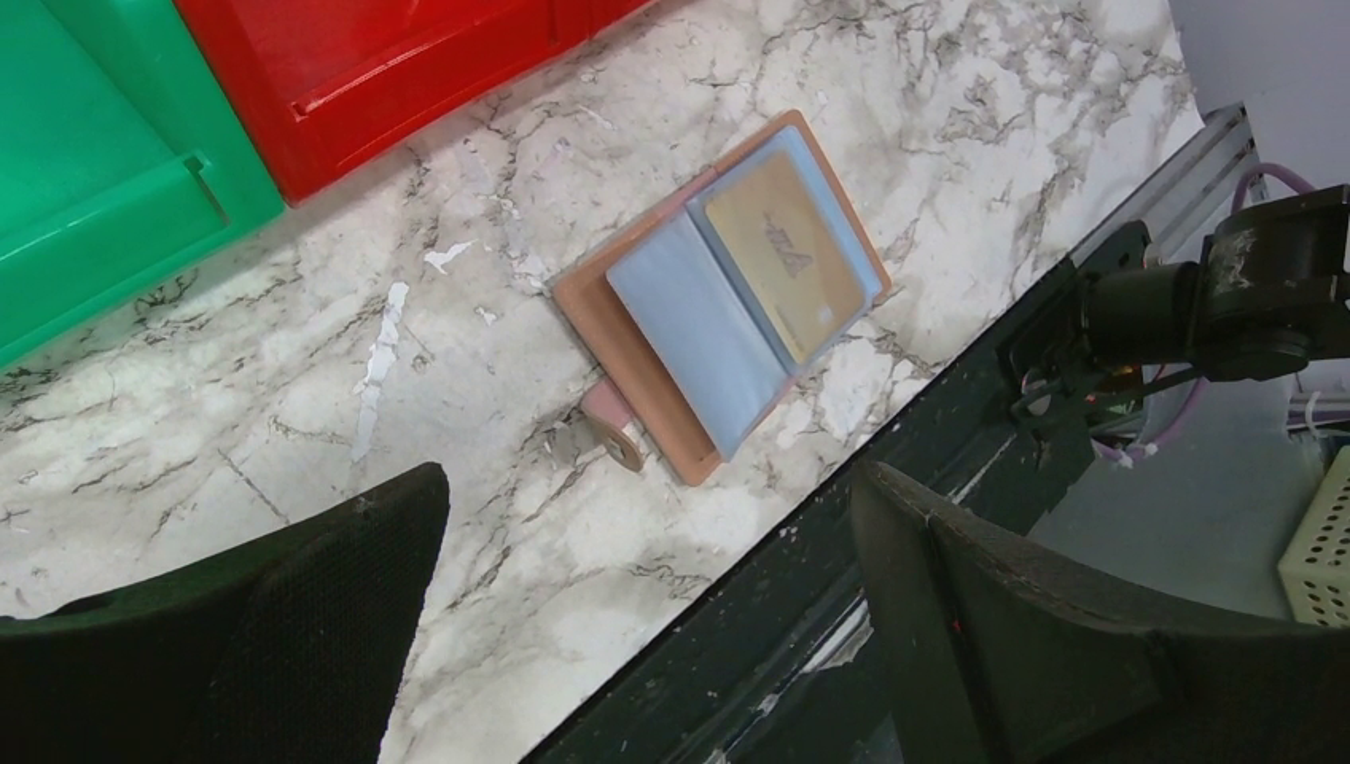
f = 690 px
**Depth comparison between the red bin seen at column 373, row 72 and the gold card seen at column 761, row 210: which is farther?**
The gold card.

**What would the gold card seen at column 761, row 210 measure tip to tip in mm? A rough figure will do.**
85mm.

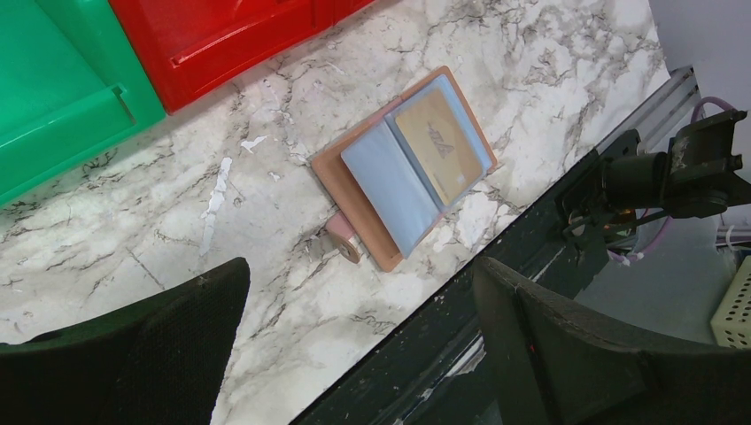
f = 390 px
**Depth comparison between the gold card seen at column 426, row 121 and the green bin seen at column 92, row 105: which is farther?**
The gold card.

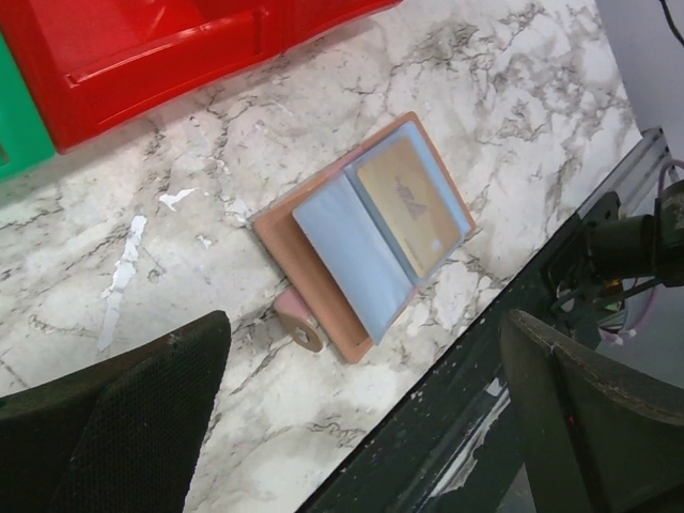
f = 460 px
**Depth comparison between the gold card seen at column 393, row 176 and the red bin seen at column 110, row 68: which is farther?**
The gold card.

